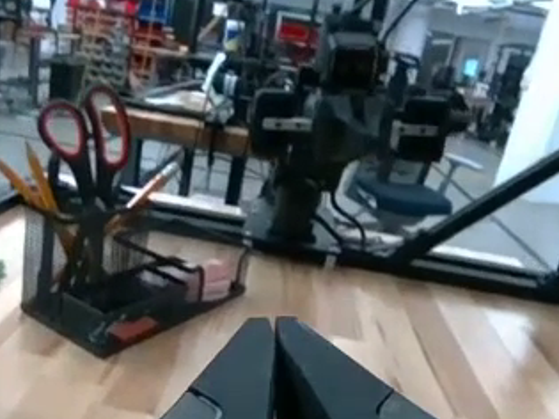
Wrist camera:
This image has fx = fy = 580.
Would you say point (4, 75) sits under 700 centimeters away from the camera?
Yes
